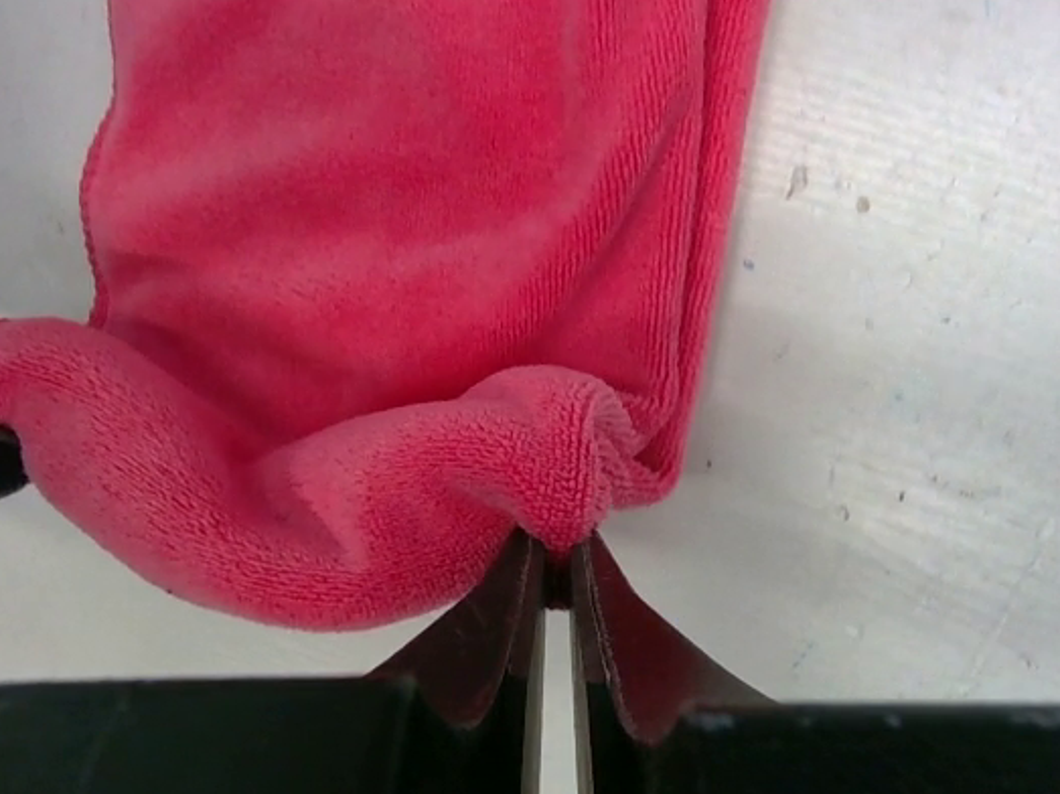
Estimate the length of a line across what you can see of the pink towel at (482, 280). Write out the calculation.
True size: about 15.8 cm
Edge pixels: (82, 208), (709, 321)
Size in the image = sqrt((709 - 82)^2 + (321 - 208)^2) = 637 px
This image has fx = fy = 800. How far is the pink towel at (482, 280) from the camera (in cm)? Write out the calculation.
Distance from the camera = focal length * true size / size in the image = 800 * 15.8 / 637 = 19.8 cm
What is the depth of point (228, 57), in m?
0.186
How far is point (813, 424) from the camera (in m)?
0.189
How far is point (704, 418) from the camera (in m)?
0.194
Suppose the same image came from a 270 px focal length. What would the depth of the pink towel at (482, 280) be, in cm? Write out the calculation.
Distance from the camera = focal length * true size / size in the image = 270 * 15.8 / 637 = 6.7 cm
